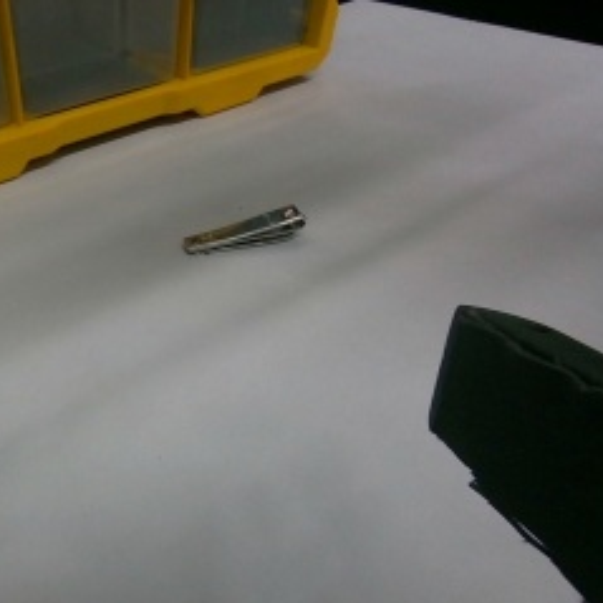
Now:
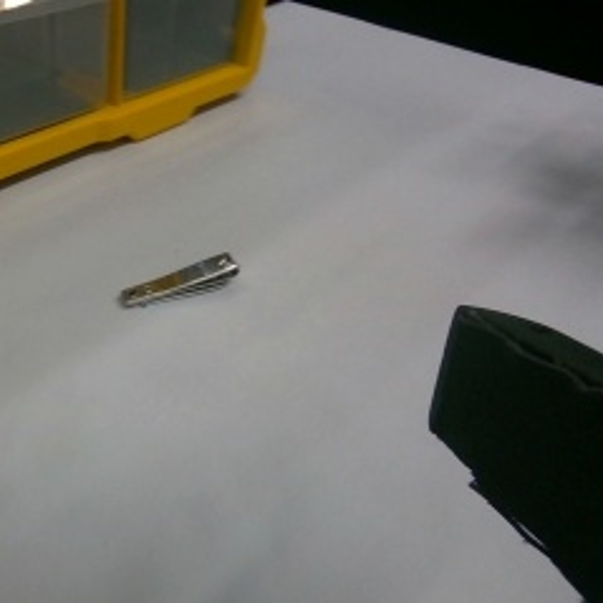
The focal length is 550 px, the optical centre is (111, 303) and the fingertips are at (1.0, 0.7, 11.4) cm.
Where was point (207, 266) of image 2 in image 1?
[273, 217]
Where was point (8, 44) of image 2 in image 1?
[81, 23]
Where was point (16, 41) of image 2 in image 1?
[88, 20]
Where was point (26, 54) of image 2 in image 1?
[97, 34]
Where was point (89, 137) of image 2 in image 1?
[156, 108]
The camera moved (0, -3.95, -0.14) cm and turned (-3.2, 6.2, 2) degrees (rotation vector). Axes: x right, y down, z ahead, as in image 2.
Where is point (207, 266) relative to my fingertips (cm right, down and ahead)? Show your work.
In image 1: (273, 217)
Lens distortion: small
Corrected for the turn = (273, 217) rotated by (3.2, -6.2, -2) degrees = (208, 183)
Shift in y = 183 - 266 = -83 px
Pixels from centre = 183 - 303 = -120 px
Depth = (focal length * move down - pixels from centre * move ahead) / shift = (550 * (-3.95) - (-120) * (-0.14)) / (-83) = (-2172.5 - 16.8) / (-83) = -2189.3 / (-83) = 26.4 cm
Right of the camera = (x - centre x) * depth / focal length = (207 - 111) * 26.4 / 550 = 4.6 cm
Down from the camera = (y - centre y) * depth / focal length = (266 - 303) * 26.4 / 550 = -1.8 cm
From the fingertips = (right, down, depth) - fingertips = (4.6, -1.8, 26.4) - (1.0, 0.7, 11.4) = (3.6, -2.5, 15.0) cm
Would closing now pinch that exact spot? no
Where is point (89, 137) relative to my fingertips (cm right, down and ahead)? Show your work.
In image 1: (156, 108)
Lens distortion: small
Corrected for the turn = (156, 108) rotated by (3.2, -6.2, -2) degrees = (89, 73)
Shift in y = 73 - 137 = -64 px
Pixels from centre = 73 - 303 = -230 px
Depth = (focal length * move down - pixels from centre * move ahead) / shift = (550 * (-3.95) - (-230) * (-0.14)) / (-64) = (-2172.5 - 32.2) / (-64) = -2204.7 / (-64) = 34.4 cm
Right of the camera = (x - centre x) * depth / focal length = (89 - 111) * 34.4 / 550 = -1.4 cm
Down from the camera = (y - centre y) * depth / focal length = (137 - 303) * 34.4 / 550 = -10.4 cm
From the fingertips = (right, down, depth) - fingertips = (-1.4, -10.4, 34.4) - (1.0, 0.7, 11.4) = (-2.4, -11.1, 23.0) cm
Would closing now pinch that exact spot? no
